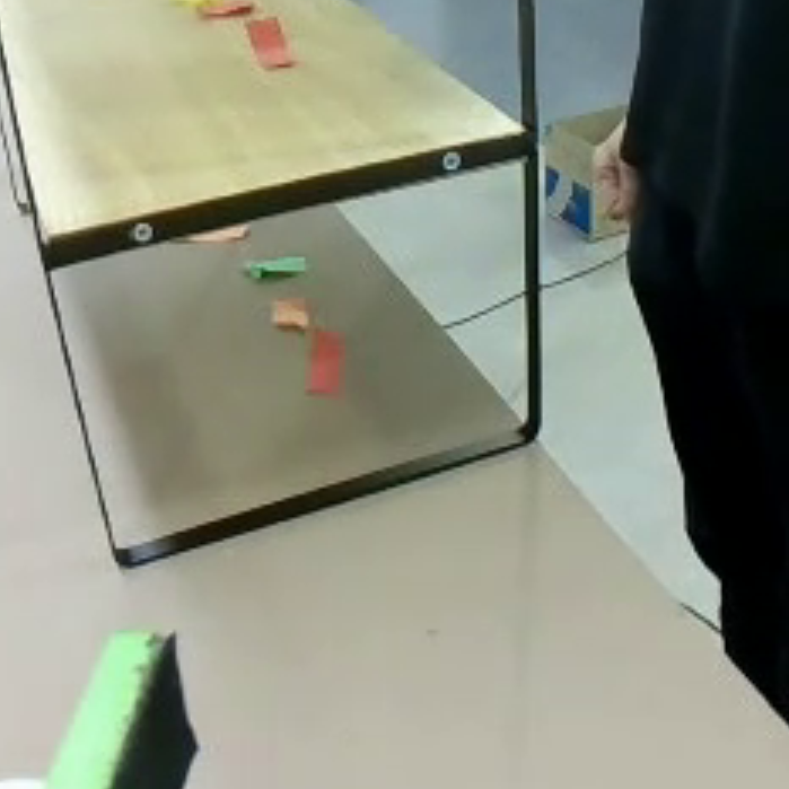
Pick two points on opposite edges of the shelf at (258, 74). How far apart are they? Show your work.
Real size ≈ 20.1 cm
Opposite edges: (18, 130), (408, 40)
Apparent size = sqrt((408 - 18)^2 + (130 - 40)^2) = 400 px
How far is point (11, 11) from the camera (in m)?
0.71
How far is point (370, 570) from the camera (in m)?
0.51
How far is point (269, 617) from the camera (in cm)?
49.0
